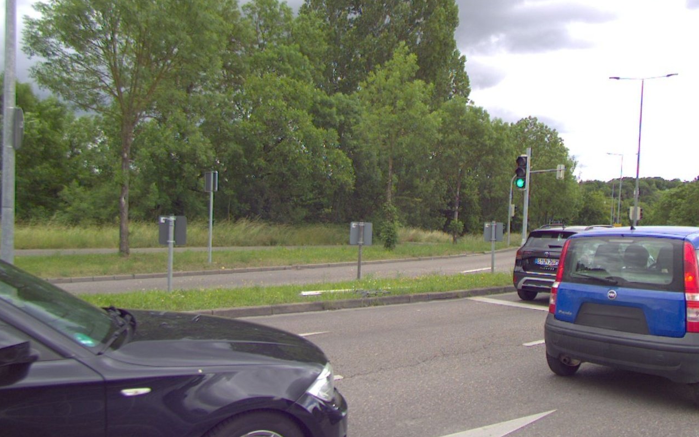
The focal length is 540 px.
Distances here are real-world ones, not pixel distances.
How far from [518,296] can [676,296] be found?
6810 mm

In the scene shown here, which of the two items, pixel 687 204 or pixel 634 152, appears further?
pixel 687 204

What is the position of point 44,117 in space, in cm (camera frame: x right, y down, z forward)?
(-2101, -671, 3812)

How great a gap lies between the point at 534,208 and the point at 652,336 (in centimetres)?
7207

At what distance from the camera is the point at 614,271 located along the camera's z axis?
4.77m

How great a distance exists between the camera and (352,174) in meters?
35.9

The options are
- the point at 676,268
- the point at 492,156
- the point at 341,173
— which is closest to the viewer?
the point at 676,268

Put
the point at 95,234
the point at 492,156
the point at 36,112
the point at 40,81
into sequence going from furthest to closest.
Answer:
the point at 36,112 > the point at 492,156 > the point at 95,234 > the point at 40,81

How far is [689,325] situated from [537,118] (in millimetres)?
48389

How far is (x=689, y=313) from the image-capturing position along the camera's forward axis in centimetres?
425

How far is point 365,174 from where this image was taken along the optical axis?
36699 mm

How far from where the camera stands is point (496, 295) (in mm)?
11585

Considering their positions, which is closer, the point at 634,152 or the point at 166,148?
the point at 166,148

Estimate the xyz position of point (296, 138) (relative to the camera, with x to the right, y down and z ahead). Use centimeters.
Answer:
(-308, -449, 3170)

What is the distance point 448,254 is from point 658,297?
21025 millimetres

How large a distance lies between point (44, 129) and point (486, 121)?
30051mm

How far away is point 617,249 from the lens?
5627 millimetres

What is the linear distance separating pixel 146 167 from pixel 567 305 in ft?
87.4

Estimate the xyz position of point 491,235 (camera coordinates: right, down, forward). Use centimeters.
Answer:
(384, 44, 1453)

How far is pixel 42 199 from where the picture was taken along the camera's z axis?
41.0m

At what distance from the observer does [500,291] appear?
11717mm

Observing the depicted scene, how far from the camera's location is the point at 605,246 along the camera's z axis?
5607 mm

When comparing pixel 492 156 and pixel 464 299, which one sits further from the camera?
pixel 492 156
